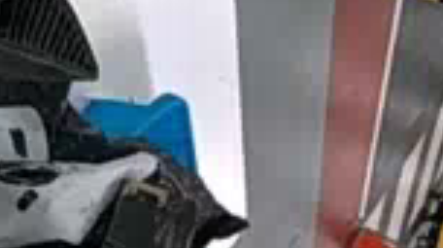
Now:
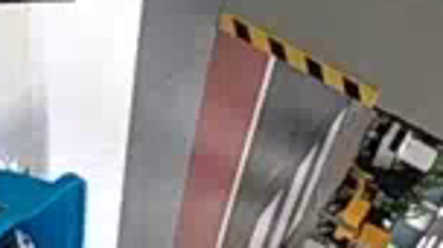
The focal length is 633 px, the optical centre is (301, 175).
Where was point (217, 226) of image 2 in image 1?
[361, 175]
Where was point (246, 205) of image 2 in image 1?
[388, 152]
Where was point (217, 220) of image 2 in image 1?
[361, 169]
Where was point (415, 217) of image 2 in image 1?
out of view
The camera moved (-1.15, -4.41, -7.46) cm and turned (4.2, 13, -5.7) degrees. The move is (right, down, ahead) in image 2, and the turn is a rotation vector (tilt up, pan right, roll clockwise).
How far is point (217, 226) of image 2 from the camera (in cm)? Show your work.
Match in image 1: (361, 175)
Lens distortion: small
With the camera's turn undone = (361, 175) rotated by (-4.2, -13, 5.7) degrees = (214, 221)
Shift in y = 221 - 226 = -5 px, too small to triangulate
Estimated depth ≈ 471.6 cm
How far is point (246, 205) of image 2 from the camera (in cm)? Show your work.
Match in image 1: (388, 152)
Lens distortion: small
With the camera's turn undone = (388, 152) rotated by (-4.2, -13, 5.7) degrees = (243, 200)
Shift in y = 200 - 205 = -5 px, too small to triangulate
Estimated depth ≈ 520.0 cm
